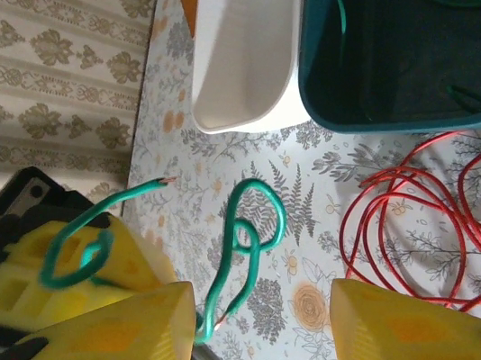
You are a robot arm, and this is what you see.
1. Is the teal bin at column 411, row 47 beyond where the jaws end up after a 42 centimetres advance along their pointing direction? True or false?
false
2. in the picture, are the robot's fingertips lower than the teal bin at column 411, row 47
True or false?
true
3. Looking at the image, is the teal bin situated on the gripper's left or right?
right
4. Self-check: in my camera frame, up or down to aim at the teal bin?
up
